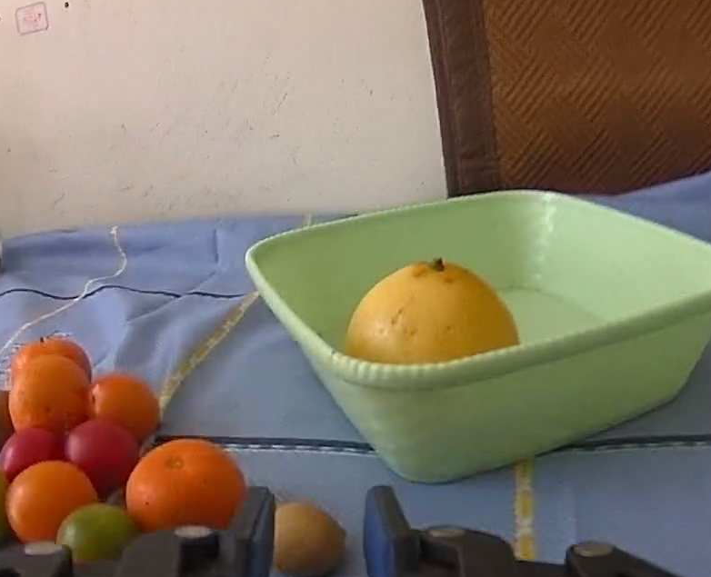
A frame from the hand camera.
How far away from the viewer does the spot at (72, 408) sit?
(1) 0.251 meters
(2) 0.399 meters
1
Now find how far the spot at (179, 517) is from the spot at (605, 157).
(1) 0.354 meters
(2) 0.170 meters
1
Can you tell how far the spot at (179, 517) is from the camera?
(1) 0.191 meters
(2) 0.130 meters
1
